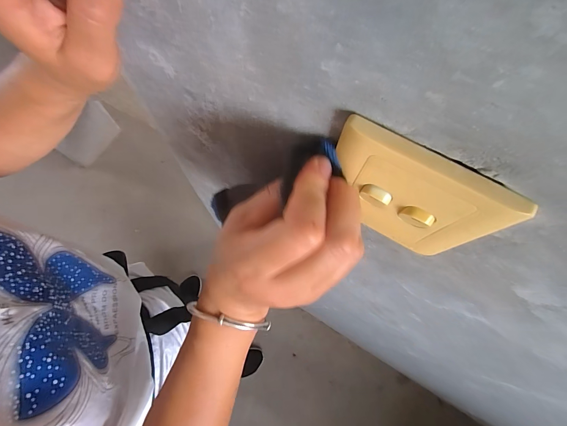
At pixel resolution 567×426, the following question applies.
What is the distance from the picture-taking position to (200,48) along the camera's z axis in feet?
0.51

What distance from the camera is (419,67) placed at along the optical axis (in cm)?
9.8

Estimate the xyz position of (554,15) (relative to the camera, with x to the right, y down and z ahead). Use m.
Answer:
(0.064, -0.047, 0.070)

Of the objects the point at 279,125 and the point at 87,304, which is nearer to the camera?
the point at 279,125

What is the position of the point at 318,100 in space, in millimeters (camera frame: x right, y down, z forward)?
(16, -53, 139)

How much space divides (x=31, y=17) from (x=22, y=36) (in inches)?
0.43

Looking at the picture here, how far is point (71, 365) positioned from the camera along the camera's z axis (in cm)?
22.5

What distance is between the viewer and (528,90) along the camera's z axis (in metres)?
0.09

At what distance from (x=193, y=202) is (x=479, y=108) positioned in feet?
4.90

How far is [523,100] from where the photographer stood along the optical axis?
0.09m

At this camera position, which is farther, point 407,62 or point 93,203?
point 93,203

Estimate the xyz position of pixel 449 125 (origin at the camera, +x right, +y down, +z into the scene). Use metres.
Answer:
(0.063, -0.033, 0.111)

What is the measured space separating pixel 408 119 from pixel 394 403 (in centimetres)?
142.0

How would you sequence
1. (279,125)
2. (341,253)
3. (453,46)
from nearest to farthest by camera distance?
(453,46) < (341,253) < (279,125)

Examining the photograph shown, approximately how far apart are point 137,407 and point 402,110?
0.40m

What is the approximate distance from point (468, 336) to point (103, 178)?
1.71 m

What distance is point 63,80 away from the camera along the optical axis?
0.565 ft

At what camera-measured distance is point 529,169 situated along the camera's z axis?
0.11 metres

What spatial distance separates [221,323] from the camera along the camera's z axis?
211 mm

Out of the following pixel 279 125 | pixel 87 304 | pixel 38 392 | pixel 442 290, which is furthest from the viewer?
pixel 87 304

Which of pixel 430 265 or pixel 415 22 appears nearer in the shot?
pixel 415 22

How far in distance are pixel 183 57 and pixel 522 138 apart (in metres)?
0.17

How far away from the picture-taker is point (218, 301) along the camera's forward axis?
0.676 feet
